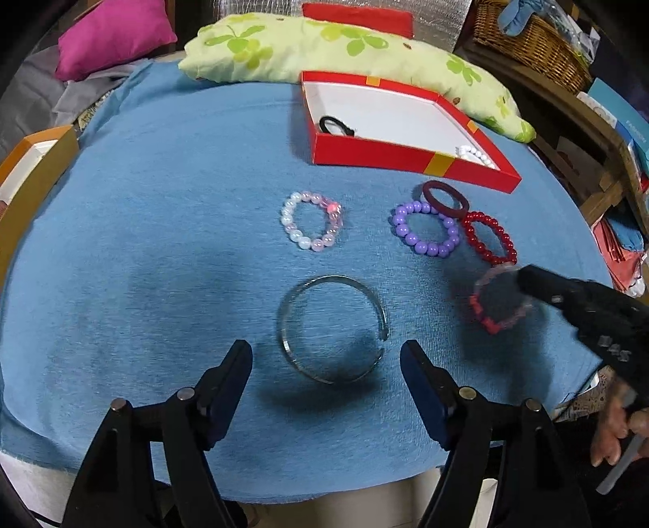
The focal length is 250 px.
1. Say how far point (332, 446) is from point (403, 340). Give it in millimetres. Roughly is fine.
I'd say 75 mm.
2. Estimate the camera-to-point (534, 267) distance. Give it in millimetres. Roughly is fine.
133 mm or so.
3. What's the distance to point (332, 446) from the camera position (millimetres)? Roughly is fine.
Its depth is about 113 mm.
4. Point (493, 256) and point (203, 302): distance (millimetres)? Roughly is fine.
About 221 mm apart.
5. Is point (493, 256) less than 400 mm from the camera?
Yes
